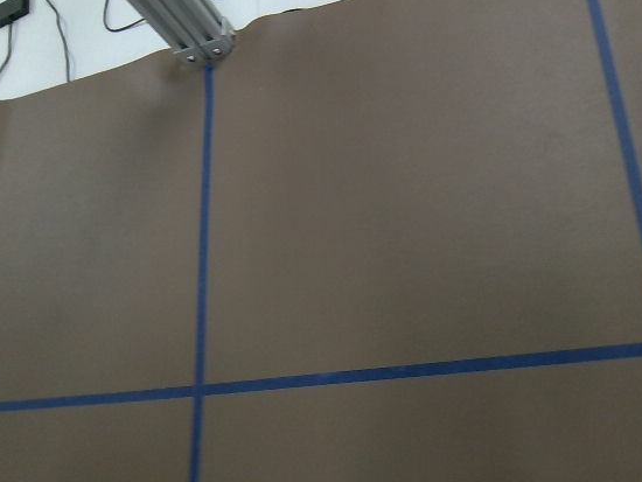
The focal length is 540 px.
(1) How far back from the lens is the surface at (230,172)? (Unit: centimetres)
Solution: About 57.0 cm
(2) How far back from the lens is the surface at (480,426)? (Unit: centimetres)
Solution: About 41.4 cm
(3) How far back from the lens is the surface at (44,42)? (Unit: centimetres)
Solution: About 92.1 cm
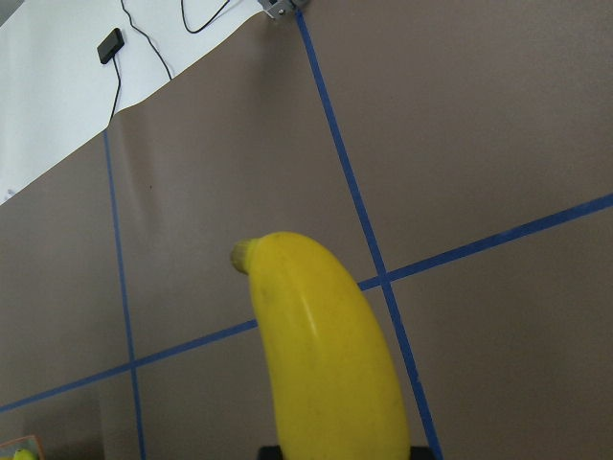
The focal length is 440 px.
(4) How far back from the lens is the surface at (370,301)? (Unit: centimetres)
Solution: About 46.6 cm
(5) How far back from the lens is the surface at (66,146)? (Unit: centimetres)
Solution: About 101.2 cm
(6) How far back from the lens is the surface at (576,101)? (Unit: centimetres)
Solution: About 39.3 cm
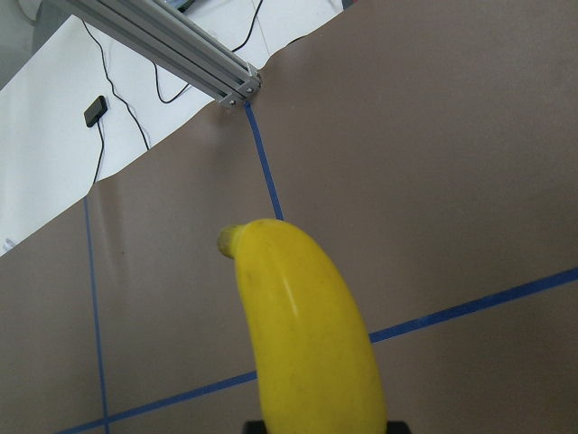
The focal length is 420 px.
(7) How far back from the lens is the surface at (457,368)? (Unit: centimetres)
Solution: About 39.7 cm
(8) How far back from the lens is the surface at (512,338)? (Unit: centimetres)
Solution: About 37.7 cm
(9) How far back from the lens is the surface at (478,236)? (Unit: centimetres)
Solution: About 40.8 cm
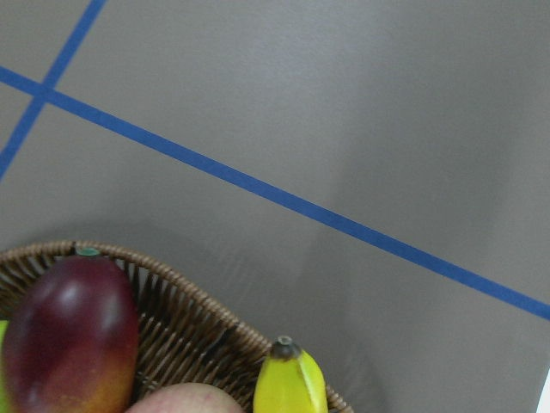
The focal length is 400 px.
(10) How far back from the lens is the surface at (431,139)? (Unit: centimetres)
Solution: About 29.0 cm
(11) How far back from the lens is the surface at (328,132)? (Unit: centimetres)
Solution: About 28.6 cm
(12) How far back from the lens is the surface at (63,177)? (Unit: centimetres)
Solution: About 27.1 cm
